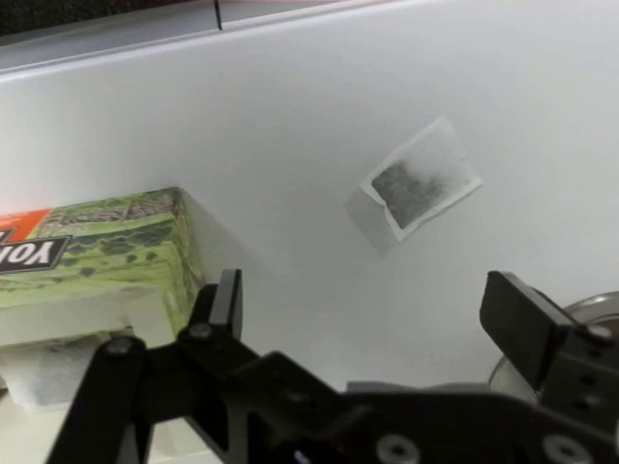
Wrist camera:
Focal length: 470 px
depth at point (440, 32) = 31.9 cm.
point (358, 138) depth estimate = 34.3 cm.
camera depth of point (438, 173) = 37.0 cm.
point (157, 122) camera distance = 31.0 cm.
depth reading for point (175, 425) = 26.3 cm.
more distant of point (286, 380) / point (409, 281) = Point (409, 281).
